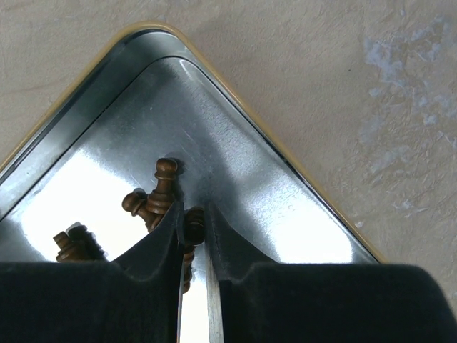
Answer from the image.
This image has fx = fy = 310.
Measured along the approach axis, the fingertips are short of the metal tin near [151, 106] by 2.0 inches.
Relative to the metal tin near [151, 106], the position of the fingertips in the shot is lower.
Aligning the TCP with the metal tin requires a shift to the left.
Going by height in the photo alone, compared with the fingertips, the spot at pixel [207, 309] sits lower.
